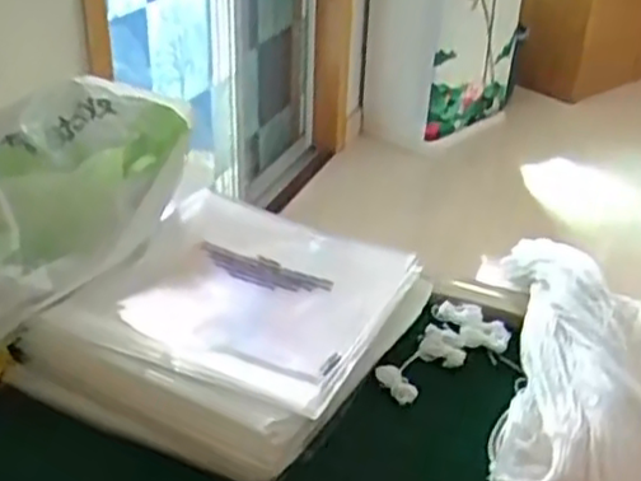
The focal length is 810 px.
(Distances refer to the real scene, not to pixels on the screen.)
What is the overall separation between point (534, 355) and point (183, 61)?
5.348 feet

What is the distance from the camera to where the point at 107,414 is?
0.53 meters

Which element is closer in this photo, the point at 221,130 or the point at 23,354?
the point at 23,354

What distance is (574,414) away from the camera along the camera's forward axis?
0.47m

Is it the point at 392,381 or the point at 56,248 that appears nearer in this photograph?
the point at 392,381

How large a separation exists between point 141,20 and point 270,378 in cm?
149.3

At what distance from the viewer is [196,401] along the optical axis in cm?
49.9

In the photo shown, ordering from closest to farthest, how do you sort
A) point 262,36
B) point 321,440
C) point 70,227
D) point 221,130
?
1. point 321,440
2. point 70,227
3. point 221,130
4. point 262,36

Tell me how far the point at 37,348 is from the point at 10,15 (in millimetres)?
1012

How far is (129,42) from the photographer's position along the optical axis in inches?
70.20

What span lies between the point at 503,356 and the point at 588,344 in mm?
111

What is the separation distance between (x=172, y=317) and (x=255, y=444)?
12.6 cm

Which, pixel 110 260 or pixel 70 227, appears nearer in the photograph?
pixel 110 260

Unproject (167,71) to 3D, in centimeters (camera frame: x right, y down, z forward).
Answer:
(-37.3, -41.0, 196.3)

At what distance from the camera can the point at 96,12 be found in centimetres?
146.4

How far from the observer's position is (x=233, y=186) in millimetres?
2603

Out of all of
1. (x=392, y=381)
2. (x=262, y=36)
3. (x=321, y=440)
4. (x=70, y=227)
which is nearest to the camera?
(x=321, y=440)

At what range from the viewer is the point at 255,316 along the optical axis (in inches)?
22.75

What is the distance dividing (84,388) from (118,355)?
33 millimetres

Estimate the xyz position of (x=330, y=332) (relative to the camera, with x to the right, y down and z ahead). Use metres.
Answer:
(0.007, 0.064, 0.562)

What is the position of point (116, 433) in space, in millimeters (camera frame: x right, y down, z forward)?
(-134, 126, 529)

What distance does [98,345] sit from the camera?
53.9cm

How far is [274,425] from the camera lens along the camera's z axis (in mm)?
483
